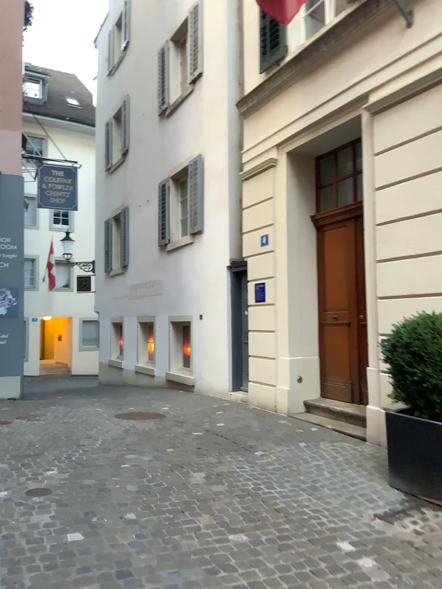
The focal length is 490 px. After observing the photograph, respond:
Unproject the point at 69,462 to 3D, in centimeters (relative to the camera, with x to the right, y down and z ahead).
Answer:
(-129, 150, 420)

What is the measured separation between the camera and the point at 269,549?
9.28 feet

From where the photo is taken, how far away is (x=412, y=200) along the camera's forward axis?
4695 millimetres

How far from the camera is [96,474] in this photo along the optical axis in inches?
155

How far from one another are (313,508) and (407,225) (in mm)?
2775

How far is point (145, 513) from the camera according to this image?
3229mm

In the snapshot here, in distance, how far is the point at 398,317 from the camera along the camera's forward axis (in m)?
4.82

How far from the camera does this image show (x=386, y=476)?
413cm

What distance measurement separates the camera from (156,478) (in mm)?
3932

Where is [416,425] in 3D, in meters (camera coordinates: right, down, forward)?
(1.47, 1.03, 3.67)

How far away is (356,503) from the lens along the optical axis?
3588 mm

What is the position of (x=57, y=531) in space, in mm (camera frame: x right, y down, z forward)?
(-953, 1428, 2875)

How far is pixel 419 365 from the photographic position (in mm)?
3707

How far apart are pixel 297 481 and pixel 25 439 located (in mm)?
2769
